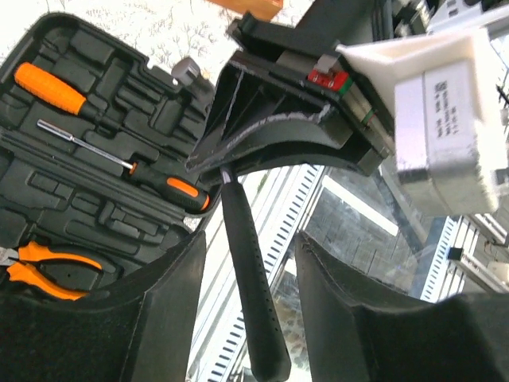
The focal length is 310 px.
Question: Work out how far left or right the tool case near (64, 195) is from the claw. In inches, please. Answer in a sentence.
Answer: The left/right displacement of the tool case near (64, 195) relative to the tool tip is 7.8 inches to the left.

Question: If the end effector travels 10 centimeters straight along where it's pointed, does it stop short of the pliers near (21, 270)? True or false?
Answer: False.

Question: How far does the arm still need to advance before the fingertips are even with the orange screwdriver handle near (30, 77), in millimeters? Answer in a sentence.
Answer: Only counting the approach direction, the orange screwdriver handle near (30, 77) is forward of the fingertip plane by 203 millimeters.

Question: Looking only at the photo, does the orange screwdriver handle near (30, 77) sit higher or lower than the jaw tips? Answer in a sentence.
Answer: The orange screwdriver handle near (30, 77) is higher in the photo.

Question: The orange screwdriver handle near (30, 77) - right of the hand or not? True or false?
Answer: False.

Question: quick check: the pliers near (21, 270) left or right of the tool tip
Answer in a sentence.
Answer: From the hand's current position, the pliers near (21, 270) is to the left.

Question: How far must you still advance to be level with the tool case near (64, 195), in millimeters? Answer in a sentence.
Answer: The tool case near (64, 195) lies ahead of the gripper tips, along the gripper axis, by 127 millimeters.

